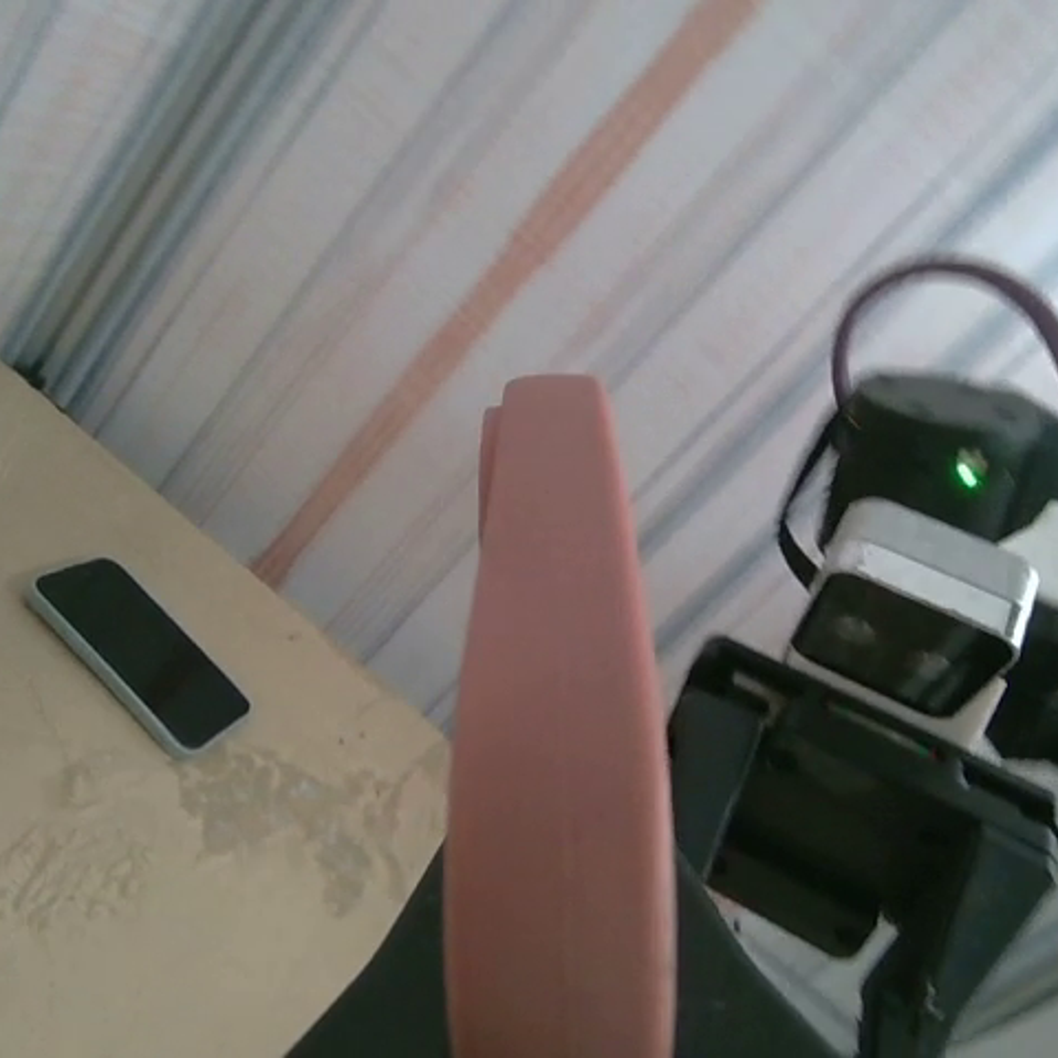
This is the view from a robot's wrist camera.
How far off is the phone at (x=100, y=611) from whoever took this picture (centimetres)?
54cm
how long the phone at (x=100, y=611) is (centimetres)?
15cm
